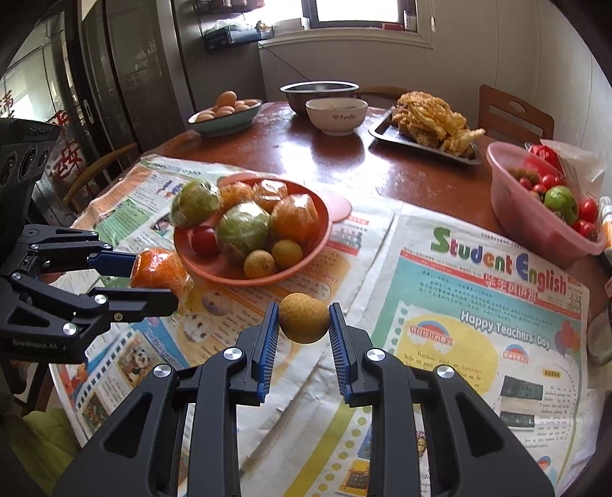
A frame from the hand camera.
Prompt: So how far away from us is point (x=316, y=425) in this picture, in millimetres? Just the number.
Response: 115

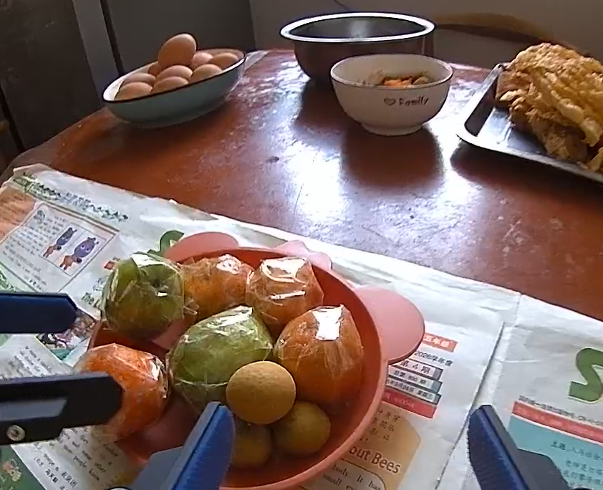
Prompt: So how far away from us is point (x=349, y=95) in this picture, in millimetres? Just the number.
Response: 380

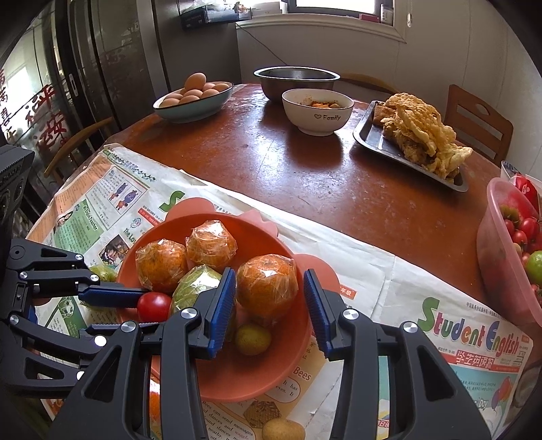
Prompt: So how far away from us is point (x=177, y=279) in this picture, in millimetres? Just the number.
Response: 140

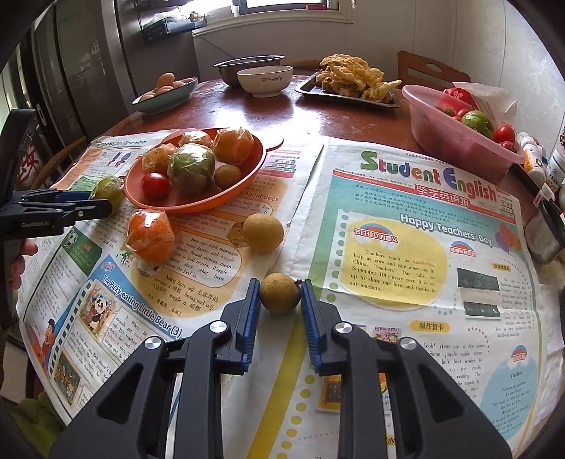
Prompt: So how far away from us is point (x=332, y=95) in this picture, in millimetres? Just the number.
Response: 321

